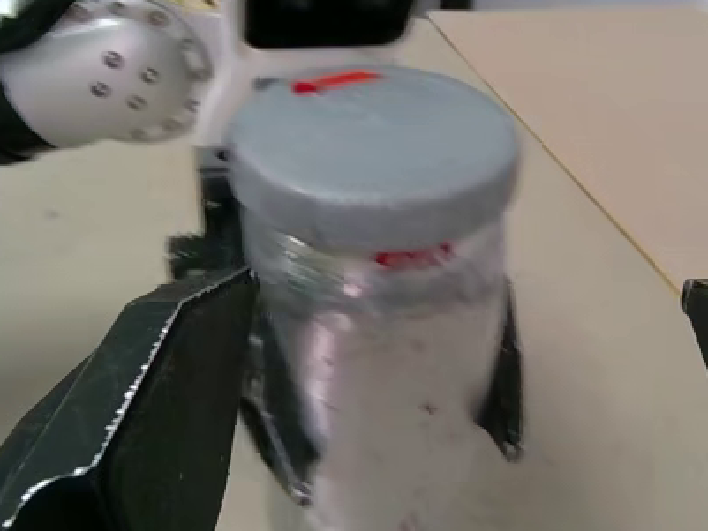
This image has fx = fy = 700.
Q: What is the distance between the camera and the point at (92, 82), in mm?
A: It's about 236mm away.
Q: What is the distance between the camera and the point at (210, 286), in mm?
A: It's about 88mm away.
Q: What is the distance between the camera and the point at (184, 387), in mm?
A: It's about 75mm away.
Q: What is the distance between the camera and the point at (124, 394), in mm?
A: It's about 66mm away.
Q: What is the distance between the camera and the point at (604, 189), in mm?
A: It's about 484mm away.
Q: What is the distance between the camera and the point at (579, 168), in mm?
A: It's about 501mm away.
